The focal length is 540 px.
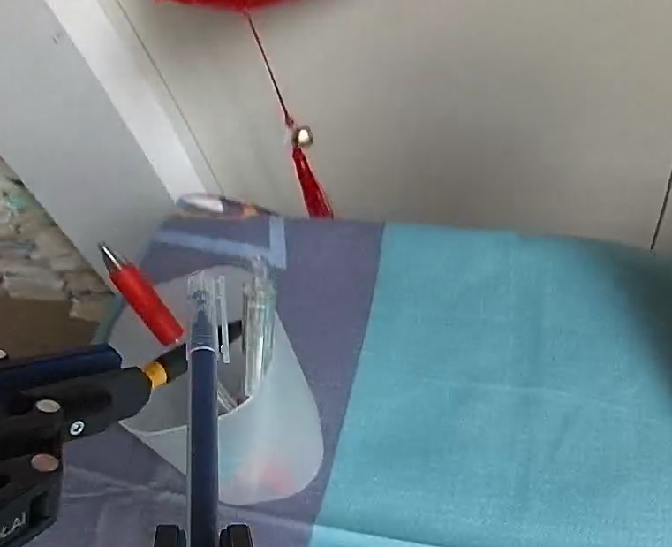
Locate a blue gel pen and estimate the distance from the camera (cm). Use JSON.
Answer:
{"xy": [202, 443], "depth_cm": 13.0}

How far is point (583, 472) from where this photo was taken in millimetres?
225

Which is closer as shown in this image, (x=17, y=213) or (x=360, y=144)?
(x=360, y=144)

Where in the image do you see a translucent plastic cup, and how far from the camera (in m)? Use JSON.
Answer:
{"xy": [275, 434], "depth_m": 0.200}

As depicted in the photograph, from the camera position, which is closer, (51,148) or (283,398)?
(283,398)

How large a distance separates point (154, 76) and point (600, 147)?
45.3 centimetres

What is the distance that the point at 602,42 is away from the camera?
0.390 m

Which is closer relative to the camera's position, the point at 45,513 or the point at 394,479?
the point at 45,513

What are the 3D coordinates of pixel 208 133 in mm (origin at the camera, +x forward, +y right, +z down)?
(607, -138, -165)

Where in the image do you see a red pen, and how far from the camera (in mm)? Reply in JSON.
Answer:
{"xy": [147, 301], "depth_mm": 207}

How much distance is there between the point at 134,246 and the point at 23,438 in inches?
25.00

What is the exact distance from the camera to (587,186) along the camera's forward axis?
1.676ft

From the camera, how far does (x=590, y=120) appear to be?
452 mm

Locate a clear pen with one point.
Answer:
(258, 328)

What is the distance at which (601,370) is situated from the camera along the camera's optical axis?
0.256 meters

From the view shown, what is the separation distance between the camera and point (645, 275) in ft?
0.942

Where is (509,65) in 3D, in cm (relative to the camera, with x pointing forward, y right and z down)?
(44.1, 15.8, -18.6)

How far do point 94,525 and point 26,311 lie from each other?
1081mm

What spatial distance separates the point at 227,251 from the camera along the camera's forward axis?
1.166 feet

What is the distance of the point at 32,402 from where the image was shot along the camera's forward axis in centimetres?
13.7

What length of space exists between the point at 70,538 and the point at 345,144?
17.97 inches
